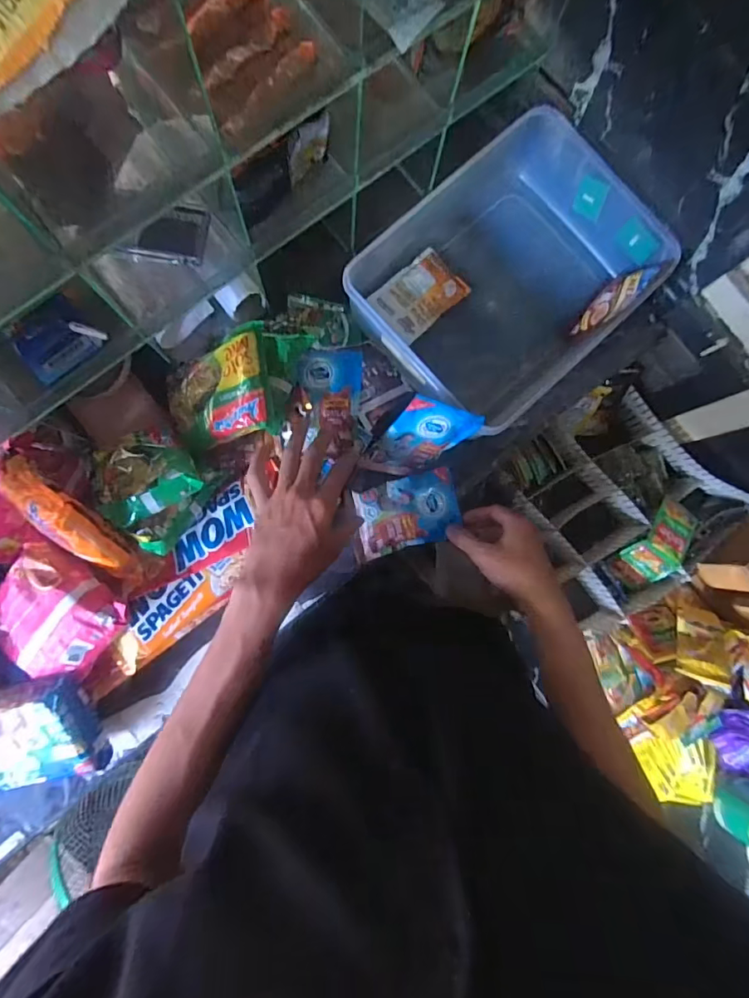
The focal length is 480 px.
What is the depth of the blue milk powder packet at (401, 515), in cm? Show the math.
Edges: (358, 532), (459, 504)
Physical size ≈ 12.6 cm
Size in pixels = √((459 − 358)² + (532 − 504)²) = 105 px
Distance = focal length × physical size ÷ size in pixels = 480 × 12.6 ÷ 105 = 57.6 cm
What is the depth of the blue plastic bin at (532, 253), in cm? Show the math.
Edges: (399, 372), (614, 171)
Physical size ≈ 36.5 cm
Size in pixels = √((614 − 399)² + (372 − 171)²) = 294 px
Distance = focal length × physical size ÷ size in pixels = 480 × 36.5 ÷ 294 = 59.6 cm
